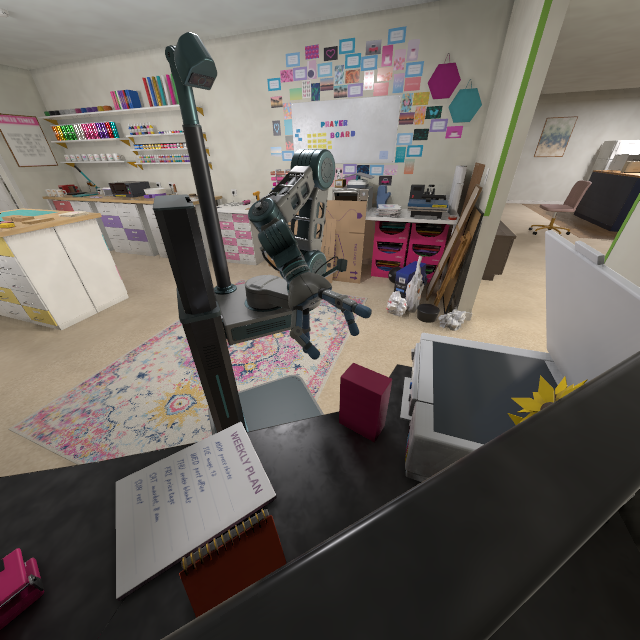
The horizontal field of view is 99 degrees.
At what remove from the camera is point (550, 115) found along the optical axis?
667.8 centimetres

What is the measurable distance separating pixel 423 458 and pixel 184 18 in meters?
4.036

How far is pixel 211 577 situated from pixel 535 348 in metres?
2.525

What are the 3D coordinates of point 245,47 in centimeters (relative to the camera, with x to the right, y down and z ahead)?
(-82.0, -300.0, 298.7)

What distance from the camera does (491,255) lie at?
308.5cm

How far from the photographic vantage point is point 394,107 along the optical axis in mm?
2817

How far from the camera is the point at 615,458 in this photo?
0.127 metres

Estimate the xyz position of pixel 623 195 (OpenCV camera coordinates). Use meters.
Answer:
(5.384, -2.209, 4.813)

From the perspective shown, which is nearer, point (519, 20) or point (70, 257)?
point (519, 20)

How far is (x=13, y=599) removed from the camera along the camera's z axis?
407mm

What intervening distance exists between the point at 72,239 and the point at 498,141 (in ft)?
11.789

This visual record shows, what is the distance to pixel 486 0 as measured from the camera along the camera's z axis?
2.279m

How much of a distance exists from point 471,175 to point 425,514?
3593mm

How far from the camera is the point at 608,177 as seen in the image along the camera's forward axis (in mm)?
5288

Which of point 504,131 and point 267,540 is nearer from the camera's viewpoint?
point 267,540

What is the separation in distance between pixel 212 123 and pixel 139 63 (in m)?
1.140

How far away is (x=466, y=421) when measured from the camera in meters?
0.525

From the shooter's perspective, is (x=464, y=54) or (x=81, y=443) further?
(x=464, y=54)

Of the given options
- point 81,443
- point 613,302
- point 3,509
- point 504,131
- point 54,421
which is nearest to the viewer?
point 613,302

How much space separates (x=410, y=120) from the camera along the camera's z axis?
283.6cm

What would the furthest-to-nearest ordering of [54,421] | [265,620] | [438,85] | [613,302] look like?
[438,85], [54,421], [613,302], [265,620]

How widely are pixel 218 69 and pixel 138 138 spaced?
5.491 feet

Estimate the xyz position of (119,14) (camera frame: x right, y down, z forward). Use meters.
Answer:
(-1.836, -2.797, 2.484)
